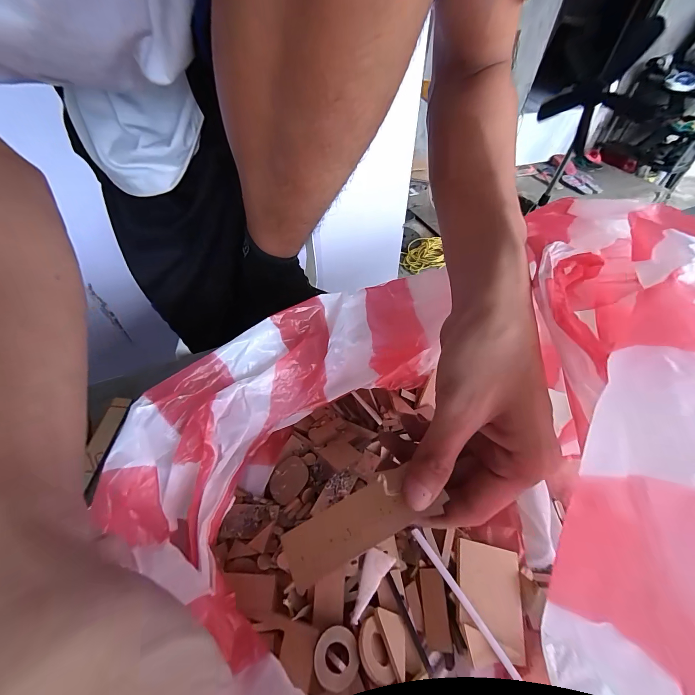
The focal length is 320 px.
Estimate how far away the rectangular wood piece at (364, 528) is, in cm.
15.9
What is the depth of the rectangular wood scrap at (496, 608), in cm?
20.2
